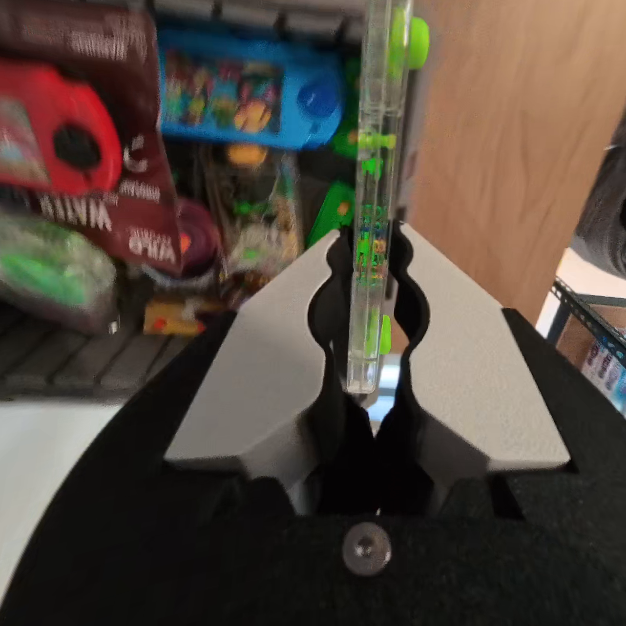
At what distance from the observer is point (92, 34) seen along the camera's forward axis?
20.6 cm

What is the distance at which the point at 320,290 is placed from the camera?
10.3 centimetres

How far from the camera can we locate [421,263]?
10.8cm

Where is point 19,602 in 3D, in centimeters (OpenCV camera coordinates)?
(-3.5, 3.5, 5.8)

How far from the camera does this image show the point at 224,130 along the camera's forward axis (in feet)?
0.84

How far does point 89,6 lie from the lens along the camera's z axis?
199 mm

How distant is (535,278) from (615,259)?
1.416 feet

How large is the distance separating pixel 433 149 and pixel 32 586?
1.061ft

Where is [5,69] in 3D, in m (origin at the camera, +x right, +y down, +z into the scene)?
(-0.149, -0.123, 0.210)

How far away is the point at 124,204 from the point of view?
10.43 inches

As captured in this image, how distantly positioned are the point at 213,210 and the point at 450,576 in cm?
30.5

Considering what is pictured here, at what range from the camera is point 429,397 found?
7.3cm

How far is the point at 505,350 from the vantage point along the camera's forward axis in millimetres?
80

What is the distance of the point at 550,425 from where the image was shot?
6.6 centimetres

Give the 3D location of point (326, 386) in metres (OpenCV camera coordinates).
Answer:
(0.004, 0.013, 0.078)
